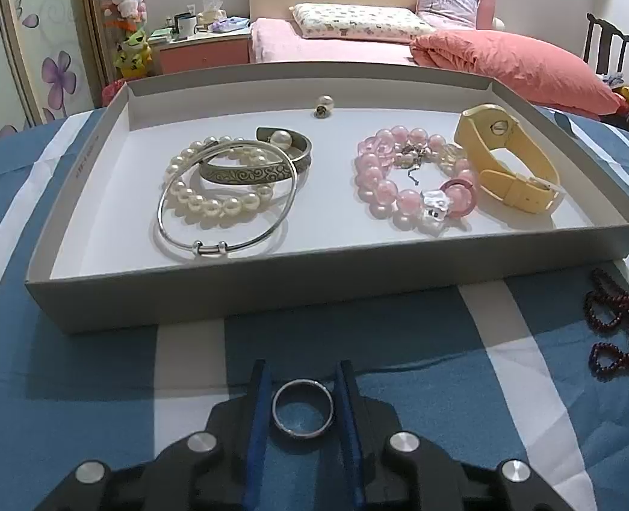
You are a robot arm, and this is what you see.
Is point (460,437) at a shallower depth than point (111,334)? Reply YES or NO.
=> YES
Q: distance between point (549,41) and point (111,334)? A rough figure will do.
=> Roughly 309 centimetres.
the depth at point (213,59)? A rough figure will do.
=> Approximately 159 centimetres.
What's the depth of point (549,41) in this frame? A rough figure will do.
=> Somewhere near 200 centimetres.
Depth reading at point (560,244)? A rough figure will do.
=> The camera is 15 centimetres from point (560,244).
